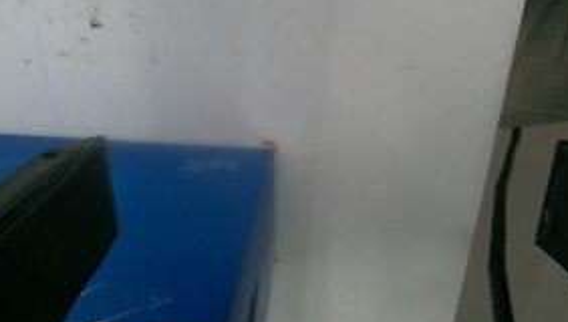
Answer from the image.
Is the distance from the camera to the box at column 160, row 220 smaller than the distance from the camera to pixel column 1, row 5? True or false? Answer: true
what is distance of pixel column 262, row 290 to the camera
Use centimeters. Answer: roughly 27.7 centimeters
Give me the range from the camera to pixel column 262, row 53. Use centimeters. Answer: roughly 26.9 centimeters
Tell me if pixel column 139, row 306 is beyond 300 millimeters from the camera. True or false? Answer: false
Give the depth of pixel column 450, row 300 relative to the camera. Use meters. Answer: roughly 0.340 meters
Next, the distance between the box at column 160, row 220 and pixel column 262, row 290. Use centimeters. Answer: roughly 9.2 centimeters
